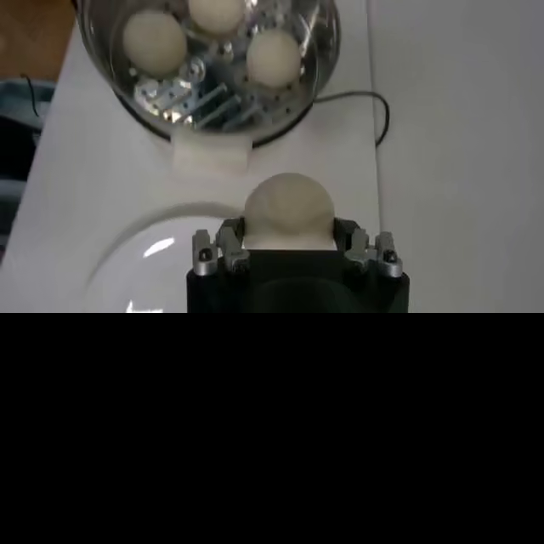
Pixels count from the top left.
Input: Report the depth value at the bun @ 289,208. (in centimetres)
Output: 22.8
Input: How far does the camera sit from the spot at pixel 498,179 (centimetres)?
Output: 57.7
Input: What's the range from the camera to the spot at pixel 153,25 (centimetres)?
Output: 33.4
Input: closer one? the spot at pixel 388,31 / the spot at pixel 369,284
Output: spot at pixel 369,284
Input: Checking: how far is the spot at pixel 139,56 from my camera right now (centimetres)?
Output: 33.6
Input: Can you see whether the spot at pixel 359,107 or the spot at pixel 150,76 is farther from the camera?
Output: spot at pixel 359,107
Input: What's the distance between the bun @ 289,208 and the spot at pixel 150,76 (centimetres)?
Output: 26.2
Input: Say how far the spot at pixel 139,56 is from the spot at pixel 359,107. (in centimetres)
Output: 42.2
